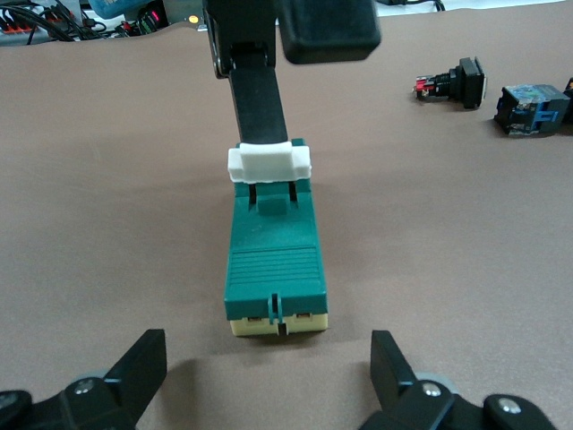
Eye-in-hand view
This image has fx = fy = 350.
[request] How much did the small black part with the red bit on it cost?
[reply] Can't tell from the photo.
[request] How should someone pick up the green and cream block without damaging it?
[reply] Grip it gently by its flat green sides and avoid squeezing the small clips at its end.
[request] I need to know which of the surface at <544, 163> and the spot @ <276, 259> is farther from the camera.
[reply] the surface at <544, 163>
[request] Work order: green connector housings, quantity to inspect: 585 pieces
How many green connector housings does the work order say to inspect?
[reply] The work order says to inspect 585 pieces.
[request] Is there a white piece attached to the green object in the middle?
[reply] Yes, there is.
